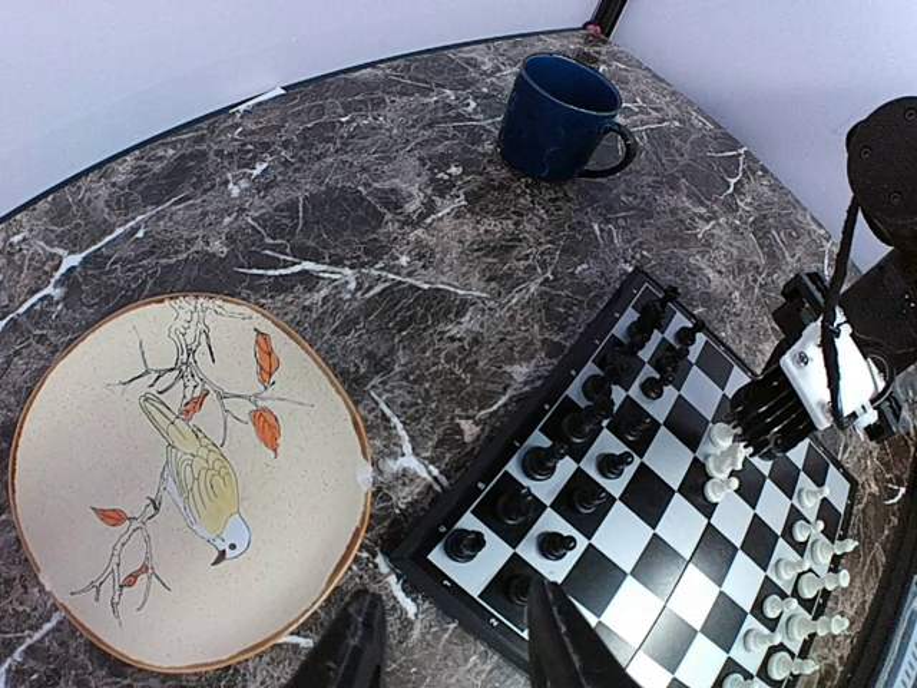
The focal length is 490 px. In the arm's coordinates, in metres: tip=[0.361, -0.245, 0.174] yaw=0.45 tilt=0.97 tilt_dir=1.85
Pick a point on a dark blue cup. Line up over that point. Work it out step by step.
Dark blue cup: pixel (562, 108)
Going straight down, the gripper lands at: (387, 607)
Error right in the picture ≈ 0.106 m
Error up in the picture ≈ 0.324 m
Picture right, in the arm's axes = (cos(yaw), sin(yaw)) = (cos(0.45), sin(0.45)) = (0.900, 0.435)
Picture up, in the arm's axes = (-sin(yaw), cos(yaw)) = (-0.435, 0.900)
Move = error right * picture right + error up * picture up = 0.106 * (0.900, 0.435) + 0.324 * (-0.435, 0.900) = (-0.046, 0.338) m
Target = tip + move = (0.361, -0.245) + (-0.046, 0.338) = (0.315, 0.093) m
Distance to move = sqrt((-0.046)^2 + 0.338^2) = 0.341 m
Already lined up (within 0.02 m)? 0.341 >= 0.02, so no
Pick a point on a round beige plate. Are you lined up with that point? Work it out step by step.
Round beige plate: pixel (189, 466)
Going straight down, the gripper lands at: (387, 607)
Error right in the picture ≈ -0.108 m
Error up in the picture ≈ 0.063 m
Picture right, in the arm's axes = (cos(yaw), sin(yaw)) = (cos(0.45), sin(0.45)) = (0.900, 0.435)
Picture up, in the arm's axes = (-sin(yaw), cos(yaw)) = (-0.435, 0.900)
Move = error right * picture right + error up * picture up = -0.108 * (0.900, 0.435) + 0.063 * (-0.435, 0.900) = (-0.125, 0.010) m
Target = tip + move = (0.361, -0.245) + (-0.125, 0.010) = (0.236, -0.235) m
Distance to move = sqrt((-0.125)^2 + 0.010^2) = 0.125 m
Lined up (within 0.02 m)? 0.125 >= 0.02, so no
